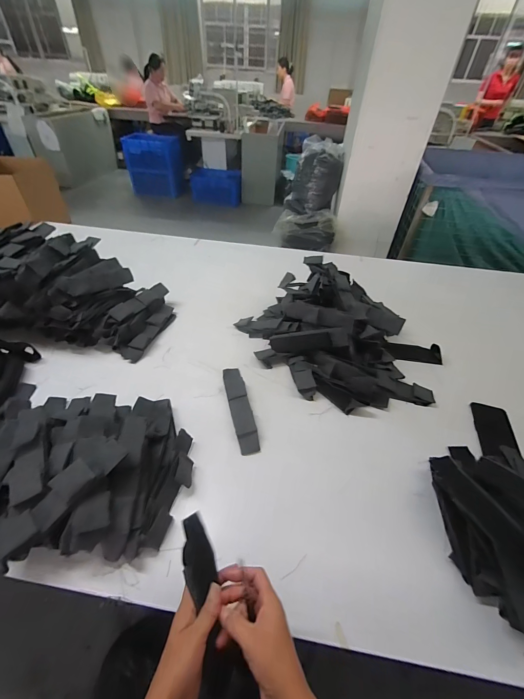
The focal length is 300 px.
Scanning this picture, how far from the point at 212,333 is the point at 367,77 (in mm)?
2139

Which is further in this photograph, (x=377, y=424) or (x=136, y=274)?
(x=136, y=274)

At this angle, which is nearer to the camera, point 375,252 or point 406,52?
point 406,52

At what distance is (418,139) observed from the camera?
80.56 inches

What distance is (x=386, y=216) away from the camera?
7.841ft

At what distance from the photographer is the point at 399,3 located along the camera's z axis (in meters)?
1.645

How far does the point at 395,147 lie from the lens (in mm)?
2111

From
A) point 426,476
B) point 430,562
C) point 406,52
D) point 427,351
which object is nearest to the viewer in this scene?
point 430,562

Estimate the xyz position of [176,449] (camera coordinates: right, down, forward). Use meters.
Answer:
(-0.167, 0.195, 0.580)

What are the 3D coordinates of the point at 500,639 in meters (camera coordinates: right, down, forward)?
(0.342, 0.415, 0.426)

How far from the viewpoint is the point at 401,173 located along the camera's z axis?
220.1 centimetres

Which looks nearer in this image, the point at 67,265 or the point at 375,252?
the point at 67,265

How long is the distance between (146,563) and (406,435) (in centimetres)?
56.3

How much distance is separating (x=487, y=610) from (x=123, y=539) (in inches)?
22.20

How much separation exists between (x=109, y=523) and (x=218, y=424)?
0.270 meters

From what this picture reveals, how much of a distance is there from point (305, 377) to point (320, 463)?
205 millimetres

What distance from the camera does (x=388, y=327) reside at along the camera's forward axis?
0.813 meters

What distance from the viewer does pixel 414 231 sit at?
2188 mm

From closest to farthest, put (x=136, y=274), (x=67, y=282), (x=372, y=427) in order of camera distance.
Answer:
(x=372, y=427) < (x=67, y=282) < (x=136, y=274)

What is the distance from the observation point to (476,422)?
0.687 metres

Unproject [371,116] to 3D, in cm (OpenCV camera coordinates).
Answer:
(74.8, -158.9, 203.3)

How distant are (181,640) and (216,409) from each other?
0.413 meters

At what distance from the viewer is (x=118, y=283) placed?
87.3cm
